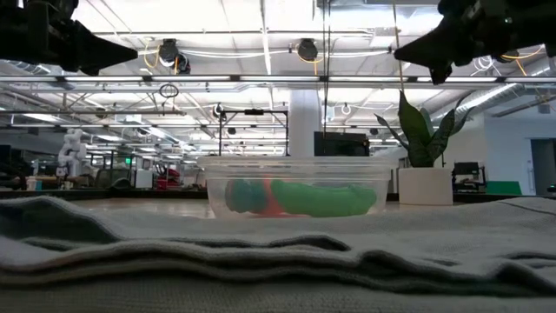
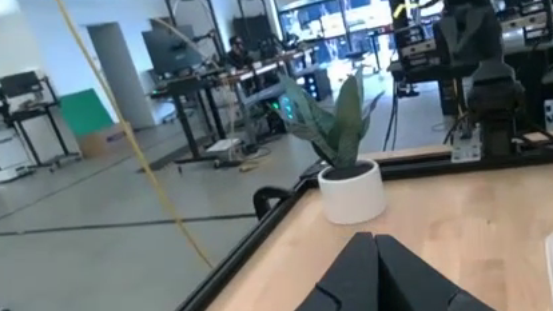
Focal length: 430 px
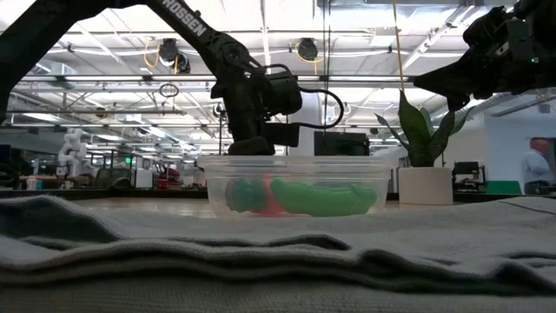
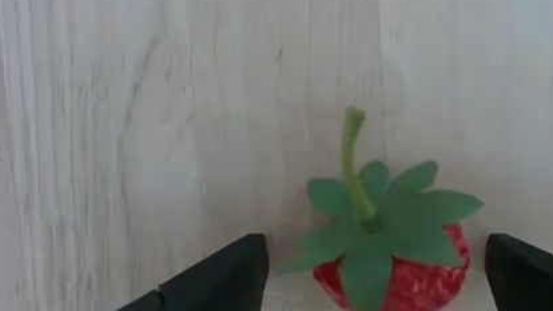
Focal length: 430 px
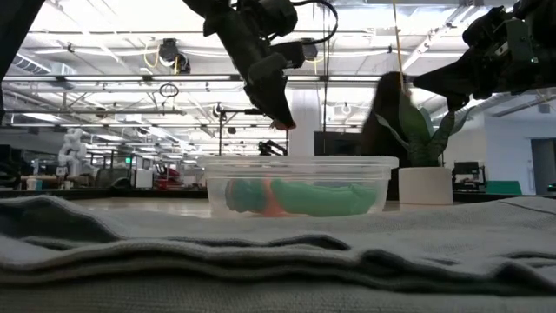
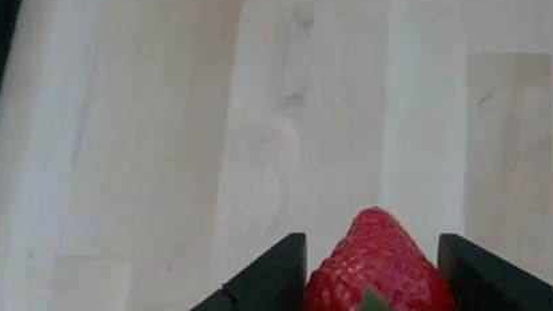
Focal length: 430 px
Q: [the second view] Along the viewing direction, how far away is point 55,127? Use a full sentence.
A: Point 55,127 sits 6.54 meters from the camera.
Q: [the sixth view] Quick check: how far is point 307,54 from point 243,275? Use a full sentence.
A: A straight line from point 307,54 to point 243,275 would be 0.21 meters long.
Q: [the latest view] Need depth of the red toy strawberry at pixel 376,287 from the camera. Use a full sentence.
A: In camera coordinates, the red toy strawberry at pixel 376,287 has a depth of 0.08 meters.
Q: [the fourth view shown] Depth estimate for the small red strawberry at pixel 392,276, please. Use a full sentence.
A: The z-distance from the camera to the small red strawberry at pixel 392,276 is 0.08 meters.
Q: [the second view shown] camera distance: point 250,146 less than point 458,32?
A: No.
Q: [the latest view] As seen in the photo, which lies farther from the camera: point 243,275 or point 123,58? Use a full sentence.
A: Between point 243,275 and point 123,58, the object deeper in the scene is point 123,58.
